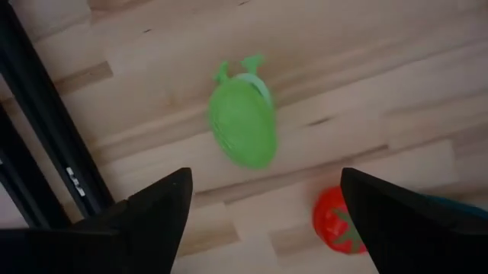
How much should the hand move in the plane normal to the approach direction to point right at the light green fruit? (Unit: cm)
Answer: 1.2 centimetres to the left, then 0.4 centimetres up
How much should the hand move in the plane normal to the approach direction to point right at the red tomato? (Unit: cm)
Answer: 6.1 centimetres to the right, then 6.6 centimetres down
